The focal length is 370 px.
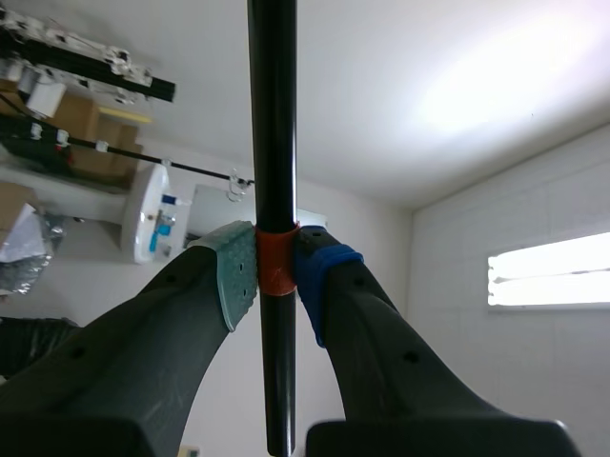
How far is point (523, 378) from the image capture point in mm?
1770

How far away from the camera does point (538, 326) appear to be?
5.761 feet

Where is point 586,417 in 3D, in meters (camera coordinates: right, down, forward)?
(1.103, 0.765, 1.470)

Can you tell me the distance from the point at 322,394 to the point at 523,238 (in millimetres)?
1576

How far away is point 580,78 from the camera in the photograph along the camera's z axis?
141.5 centimetres

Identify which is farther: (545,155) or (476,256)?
(476,256)

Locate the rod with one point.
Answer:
[272, 113]

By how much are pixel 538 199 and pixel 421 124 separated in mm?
742

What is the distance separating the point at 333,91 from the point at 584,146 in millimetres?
1224

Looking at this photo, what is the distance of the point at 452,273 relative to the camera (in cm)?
243.2

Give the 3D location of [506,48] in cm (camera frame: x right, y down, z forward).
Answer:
(70.1, -63.9, 131.8)

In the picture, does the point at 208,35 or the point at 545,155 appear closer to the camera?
the point at 208,35

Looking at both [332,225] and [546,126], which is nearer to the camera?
[546,126]

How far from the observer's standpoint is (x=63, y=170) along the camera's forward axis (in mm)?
2113

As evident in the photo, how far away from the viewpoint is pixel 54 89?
5.541ft

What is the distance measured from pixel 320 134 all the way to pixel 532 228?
1223mm

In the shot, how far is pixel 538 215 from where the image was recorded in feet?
6.246

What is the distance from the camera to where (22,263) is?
1716mm
